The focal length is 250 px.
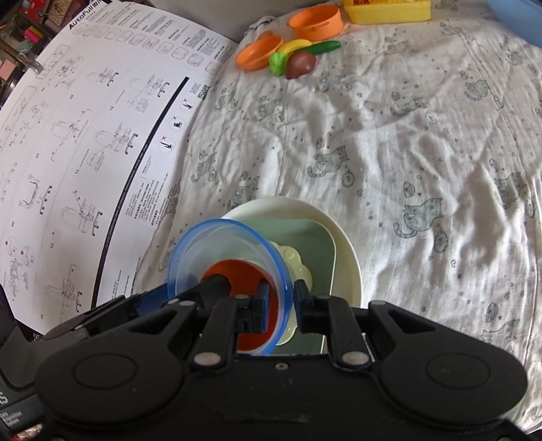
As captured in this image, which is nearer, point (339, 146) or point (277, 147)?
point (339, 146)

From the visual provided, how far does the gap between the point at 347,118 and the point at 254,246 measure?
0.189 m

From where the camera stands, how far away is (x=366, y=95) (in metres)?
0.257

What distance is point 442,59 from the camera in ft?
0.735

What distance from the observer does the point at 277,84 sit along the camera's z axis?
1.101ft

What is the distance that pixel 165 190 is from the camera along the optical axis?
39.6 centimetres

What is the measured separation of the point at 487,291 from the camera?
14.5cm

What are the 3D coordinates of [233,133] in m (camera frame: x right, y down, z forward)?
(-0.068, -0.132, 0.346)

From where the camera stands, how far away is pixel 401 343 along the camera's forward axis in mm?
58

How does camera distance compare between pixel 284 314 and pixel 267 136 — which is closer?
pixel 284 314

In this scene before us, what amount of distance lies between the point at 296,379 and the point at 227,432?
0.070 feet

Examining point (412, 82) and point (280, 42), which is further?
point (280, 42)

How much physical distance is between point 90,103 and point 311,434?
56.6 cm

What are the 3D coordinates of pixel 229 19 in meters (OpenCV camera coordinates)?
(-0.132, -0.525, 0.478)

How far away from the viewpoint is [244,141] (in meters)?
0.326

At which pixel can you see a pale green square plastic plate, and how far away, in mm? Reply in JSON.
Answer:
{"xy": [315, 237], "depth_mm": 215}

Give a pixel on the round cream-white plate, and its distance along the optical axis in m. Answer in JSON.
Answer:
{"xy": [342, 234], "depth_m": 0.199}

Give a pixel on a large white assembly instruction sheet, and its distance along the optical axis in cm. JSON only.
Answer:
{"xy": [85, 136], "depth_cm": 34.1}

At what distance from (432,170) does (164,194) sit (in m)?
0.391

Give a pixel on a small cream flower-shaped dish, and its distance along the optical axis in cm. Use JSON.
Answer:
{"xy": [298, 265], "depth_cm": 21.7}

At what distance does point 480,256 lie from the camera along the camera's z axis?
0.510ft
